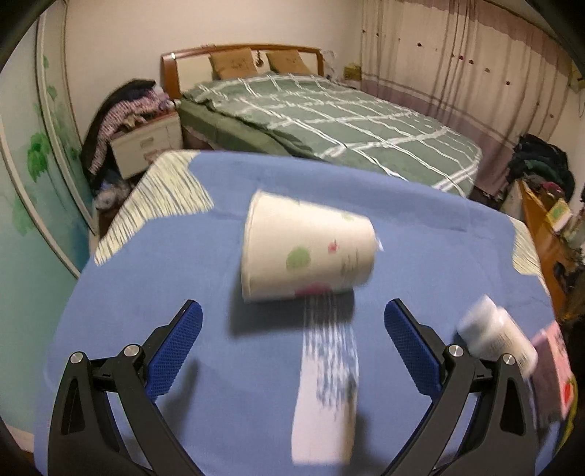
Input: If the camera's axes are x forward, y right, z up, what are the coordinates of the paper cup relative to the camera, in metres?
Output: (0.135, 0.007, -0.004)
